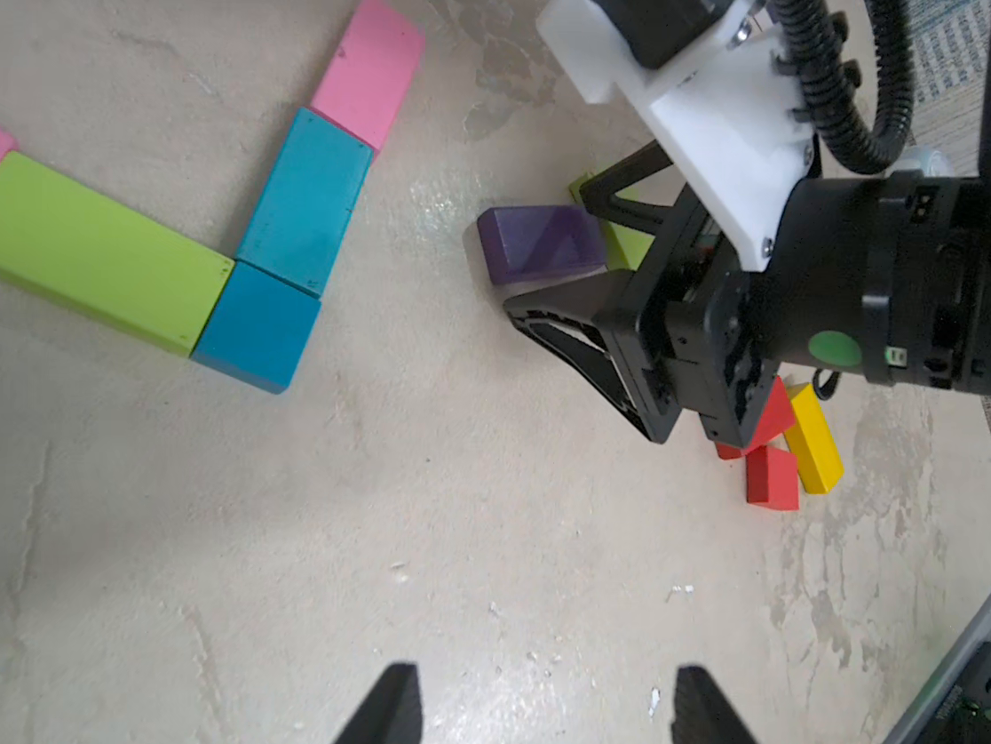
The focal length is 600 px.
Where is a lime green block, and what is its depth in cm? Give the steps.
Pixel: (45, 234)
Edge pixels: (63, 305), (114, 202)
Size in pixels = √((114 - 63)² + (305 - 202)²) = 115 px
Real size ≈ 3.0 cm
Distance = focal length · real size / size in pixels = 600 · 3.0 / 115 = 15.7 cm
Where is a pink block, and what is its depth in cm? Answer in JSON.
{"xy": [360, 97], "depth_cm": 22.7}
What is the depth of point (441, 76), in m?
0.27
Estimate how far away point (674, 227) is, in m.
0.21
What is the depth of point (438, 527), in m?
0.22
